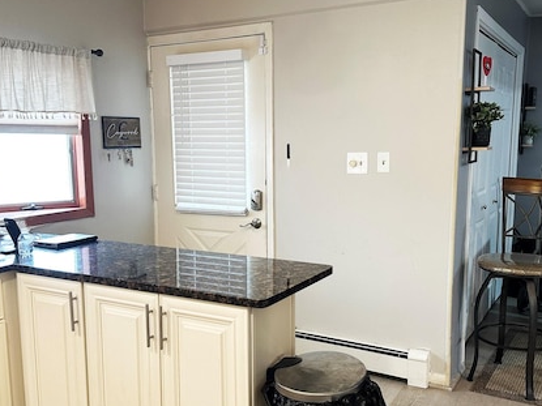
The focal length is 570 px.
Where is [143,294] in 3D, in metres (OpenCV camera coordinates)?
(-0.49, 0.35, 2.14)

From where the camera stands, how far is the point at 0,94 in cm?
315

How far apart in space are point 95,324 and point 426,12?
7.89 feet

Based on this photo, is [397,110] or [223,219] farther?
[223,219]

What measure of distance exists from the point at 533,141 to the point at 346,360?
4.20 meters

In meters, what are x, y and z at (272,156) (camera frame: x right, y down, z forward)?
(0.01, -0.31, 3.81)

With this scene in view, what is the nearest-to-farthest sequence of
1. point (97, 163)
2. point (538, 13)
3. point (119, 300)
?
point (119, 300) < point (97, 163) < point (538, 13)

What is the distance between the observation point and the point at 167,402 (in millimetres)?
2147

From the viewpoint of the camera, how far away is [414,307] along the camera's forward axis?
342cm

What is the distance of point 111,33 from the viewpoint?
3.89 m

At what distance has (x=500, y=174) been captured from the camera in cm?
473

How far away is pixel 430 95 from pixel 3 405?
2703 mm

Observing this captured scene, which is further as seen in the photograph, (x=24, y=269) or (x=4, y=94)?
(x=4, y=94)

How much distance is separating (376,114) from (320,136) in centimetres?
38

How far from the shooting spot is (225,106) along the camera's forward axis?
3.94m

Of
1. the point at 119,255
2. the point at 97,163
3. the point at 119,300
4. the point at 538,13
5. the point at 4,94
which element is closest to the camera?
the point at 119,300

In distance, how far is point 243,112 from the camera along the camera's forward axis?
388 cm

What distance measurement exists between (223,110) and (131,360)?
7.06 feet

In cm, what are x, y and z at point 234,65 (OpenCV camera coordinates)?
(-25, -92, 388)

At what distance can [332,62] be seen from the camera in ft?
11.6

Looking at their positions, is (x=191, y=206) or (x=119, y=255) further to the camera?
(x=191, y=206)

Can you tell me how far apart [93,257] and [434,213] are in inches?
75.3

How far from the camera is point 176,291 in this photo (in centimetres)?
204
